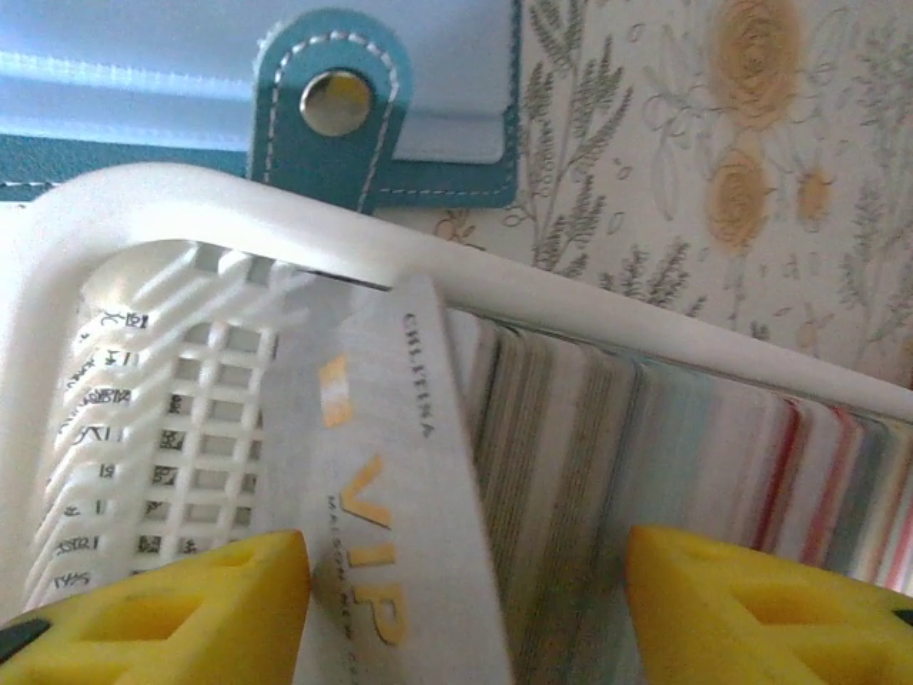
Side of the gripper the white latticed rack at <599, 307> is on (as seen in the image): right
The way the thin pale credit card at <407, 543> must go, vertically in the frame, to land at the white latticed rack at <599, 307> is up.
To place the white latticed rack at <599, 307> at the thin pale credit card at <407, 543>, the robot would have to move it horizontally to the left in the image.
